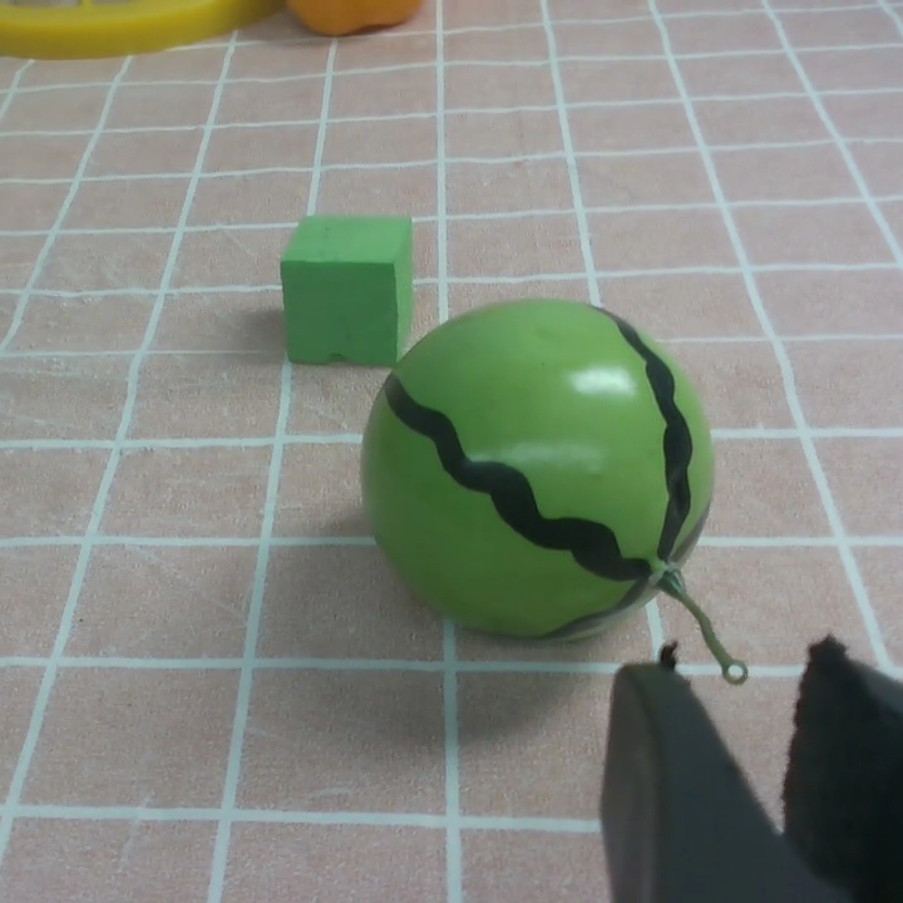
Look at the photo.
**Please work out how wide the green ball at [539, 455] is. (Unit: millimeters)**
Looks like 76mm.

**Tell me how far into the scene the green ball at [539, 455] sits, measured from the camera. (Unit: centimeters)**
22.8cm from the camera.

